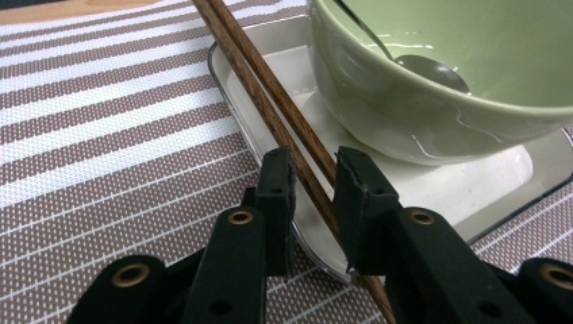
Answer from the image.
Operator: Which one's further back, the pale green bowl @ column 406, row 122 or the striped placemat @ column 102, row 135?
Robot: striped placemat
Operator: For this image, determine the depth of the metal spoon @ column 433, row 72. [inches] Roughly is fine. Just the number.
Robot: 6
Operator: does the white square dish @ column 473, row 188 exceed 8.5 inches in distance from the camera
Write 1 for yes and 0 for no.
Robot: 0
